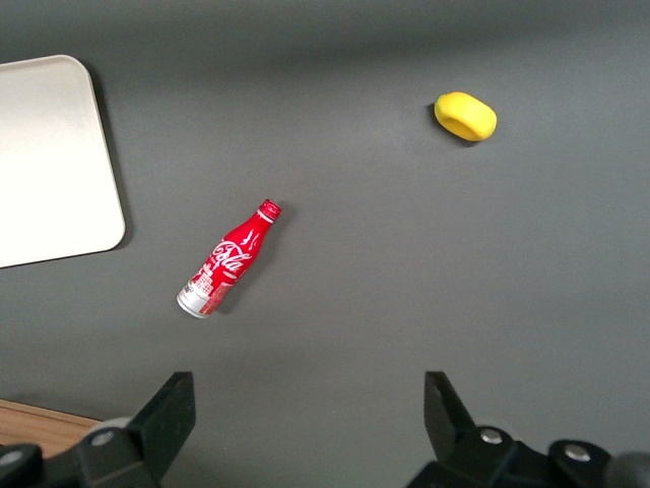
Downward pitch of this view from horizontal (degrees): 84
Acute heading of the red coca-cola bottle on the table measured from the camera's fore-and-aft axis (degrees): 41
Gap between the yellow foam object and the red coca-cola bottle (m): 0.24
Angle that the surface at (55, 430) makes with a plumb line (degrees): 13
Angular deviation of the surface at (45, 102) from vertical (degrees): 89
